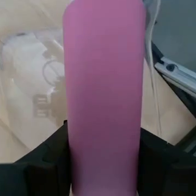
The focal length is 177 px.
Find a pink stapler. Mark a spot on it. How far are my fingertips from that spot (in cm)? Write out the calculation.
Where the fingertips would meet: pixel (101, 130), depth ≈ 11.0 cm
Pink stapler: pixel (103, 93), depth ≈ 6.7 cm
Ahead = object depth - fingertip depth = 6.7 - 11.0 = -4.3 cm
Right of the fingertips ≈ -0.3 cm
Down from the fingertips ≈ -2.1 cm
Distance = sqrt(ahead^2 + right^2 + down^2) = sqrt((-4.3)^2 + (-0.3)^2 + (-2.1)^2) = 4.8 cm
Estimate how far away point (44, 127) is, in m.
0.23
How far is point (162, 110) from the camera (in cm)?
25.5
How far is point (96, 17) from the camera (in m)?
0.06
